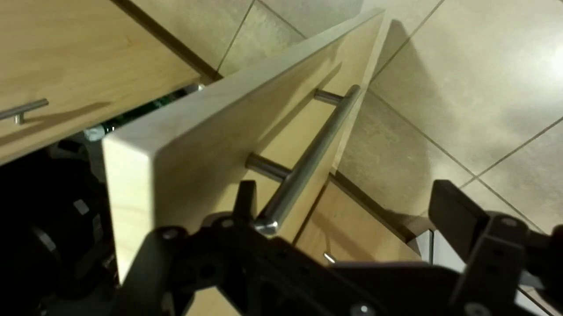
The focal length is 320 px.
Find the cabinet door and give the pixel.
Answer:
(220, 153)

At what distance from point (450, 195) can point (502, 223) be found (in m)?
0.027

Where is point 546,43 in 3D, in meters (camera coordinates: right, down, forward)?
(0.510, -0.224, 0.628)

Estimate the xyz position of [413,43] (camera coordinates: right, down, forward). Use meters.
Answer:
(0.286, -0.255, 0.710)

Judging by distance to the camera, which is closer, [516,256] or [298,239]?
[516,256]

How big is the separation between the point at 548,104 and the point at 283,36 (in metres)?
0.598

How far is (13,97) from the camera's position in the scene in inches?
19.18

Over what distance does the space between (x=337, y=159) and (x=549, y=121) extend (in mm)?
477

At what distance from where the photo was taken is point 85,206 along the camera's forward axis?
2.355 feet

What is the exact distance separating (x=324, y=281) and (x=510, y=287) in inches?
1.82

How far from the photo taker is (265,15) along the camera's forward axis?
31.45 inches

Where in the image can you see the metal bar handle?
[316,149]

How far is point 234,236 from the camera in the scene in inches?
4.21

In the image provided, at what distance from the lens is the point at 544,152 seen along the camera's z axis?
28.11 inches

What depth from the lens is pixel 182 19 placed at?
88.7cm

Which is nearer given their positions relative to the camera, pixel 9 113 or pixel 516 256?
pixel 516 256

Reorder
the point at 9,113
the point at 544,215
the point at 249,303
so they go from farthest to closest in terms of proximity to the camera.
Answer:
the point at 544,215 → the point at 9,113 → the point at 249,303

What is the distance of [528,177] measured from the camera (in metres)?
0.750

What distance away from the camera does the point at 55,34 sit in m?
0.602
